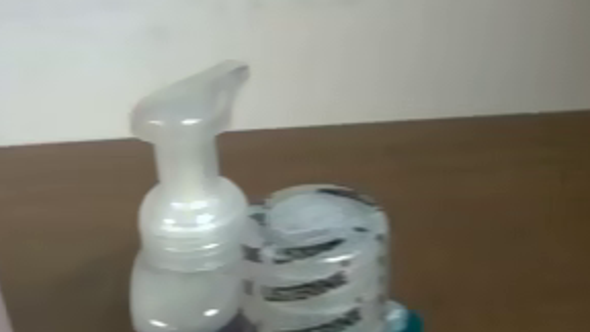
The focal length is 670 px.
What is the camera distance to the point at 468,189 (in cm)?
50.7

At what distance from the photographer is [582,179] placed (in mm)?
517

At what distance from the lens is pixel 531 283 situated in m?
0.402

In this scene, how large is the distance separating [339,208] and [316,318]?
0.078ft

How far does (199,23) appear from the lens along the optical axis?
0.586 metres

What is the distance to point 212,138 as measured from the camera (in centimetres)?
23.3

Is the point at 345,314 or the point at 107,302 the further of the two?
the point at 107,302

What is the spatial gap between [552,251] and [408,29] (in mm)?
251

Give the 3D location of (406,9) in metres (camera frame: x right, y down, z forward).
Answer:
(0.096, -0.136, 0.591)

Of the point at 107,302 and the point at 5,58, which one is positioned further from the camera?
the point at 5,58

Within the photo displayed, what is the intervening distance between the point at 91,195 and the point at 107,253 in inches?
3.53

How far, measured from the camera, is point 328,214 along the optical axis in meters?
0.141

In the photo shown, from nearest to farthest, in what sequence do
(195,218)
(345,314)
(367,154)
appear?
(345,314) → (195,218) → (367,154)

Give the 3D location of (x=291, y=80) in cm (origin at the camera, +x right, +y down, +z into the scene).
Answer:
(-0.4, -7.7, 61.6)

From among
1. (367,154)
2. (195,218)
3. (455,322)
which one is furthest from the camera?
(367,154)

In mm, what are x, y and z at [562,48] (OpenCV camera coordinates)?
(240, -105, 616)

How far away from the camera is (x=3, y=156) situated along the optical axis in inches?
23.36

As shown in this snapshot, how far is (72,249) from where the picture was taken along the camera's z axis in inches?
17.73

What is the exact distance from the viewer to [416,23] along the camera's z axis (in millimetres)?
598

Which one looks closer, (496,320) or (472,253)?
(496,320)

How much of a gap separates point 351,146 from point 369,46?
94mm

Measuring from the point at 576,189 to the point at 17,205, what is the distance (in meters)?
0.426

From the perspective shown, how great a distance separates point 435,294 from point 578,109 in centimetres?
33.5
